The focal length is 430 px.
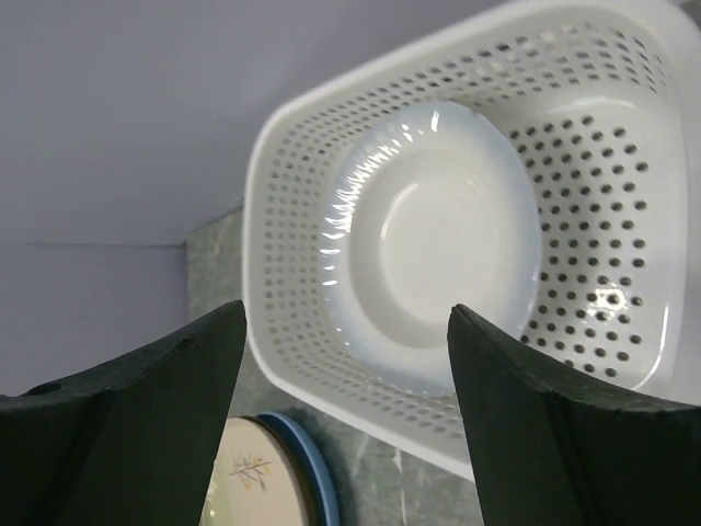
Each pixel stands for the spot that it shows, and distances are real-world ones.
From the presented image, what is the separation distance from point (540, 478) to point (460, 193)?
270 millimetres

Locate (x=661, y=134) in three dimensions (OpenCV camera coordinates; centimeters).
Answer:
(16.2, -6.8, 22.8)

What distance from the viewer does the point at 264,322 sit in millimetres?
412

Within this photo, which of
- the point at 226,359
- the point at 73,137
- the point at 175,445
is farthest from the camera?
the point at 73,137

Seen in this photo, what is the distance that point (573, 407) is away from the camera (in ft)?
0.21

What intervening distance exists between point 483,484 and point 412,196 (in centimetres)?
27.6

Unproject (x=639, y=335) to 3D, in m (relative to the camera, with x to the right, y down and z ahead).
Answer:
(0.156, 0.042, 0.236)

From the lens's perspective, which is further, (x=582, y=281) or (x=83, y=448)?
(x=582, y=281)

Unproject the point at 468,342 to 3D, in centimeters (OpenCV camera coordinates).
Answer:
(3.1, 2.3, 12.1)

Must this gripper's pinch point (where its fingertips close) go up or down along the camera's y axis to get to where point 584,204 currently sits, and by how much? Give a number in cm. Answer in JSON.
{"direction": "up", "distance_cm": 5.3}

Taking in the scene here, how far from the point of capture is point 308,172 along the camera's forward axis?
426mm

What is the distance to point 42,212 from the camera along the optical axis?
54.7 centimetres

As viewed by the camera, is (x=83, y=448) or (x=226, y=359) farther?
(x=226, y=359)

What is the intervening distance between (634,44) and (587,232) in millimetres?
107

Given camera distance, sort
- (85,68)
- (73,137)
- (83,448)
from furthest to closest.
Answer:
(73,137)
(85,68)
(83,448)

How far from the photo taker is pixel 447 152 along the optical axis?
1.048ft

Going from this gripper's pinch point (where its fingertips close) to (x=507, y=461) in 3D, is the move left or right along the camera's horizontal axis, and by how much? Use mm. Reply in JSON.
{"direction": "right", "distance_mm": 36}

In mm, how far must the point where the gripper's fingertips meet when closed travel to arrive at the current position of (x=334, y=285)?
232

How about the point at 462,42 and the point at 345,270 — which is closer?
the point at 462,42

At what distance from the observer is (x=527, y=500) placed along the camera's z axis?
0.257 feet

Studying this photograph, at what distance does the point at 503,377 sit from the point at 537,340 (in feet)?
0.69

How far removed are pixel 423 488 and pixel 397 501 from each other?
0.124 feet

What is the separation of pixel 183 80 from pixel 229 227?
0.34 m

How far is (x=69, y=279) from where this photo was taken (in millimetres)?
698

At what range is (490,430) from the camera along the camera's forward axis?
101mm

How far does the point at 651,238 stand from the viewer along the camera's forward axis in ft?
0.76

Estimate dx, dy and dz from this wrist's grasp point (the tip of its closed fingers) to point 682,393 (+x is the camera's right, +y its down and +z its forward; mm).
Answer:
(126, 31, 9)
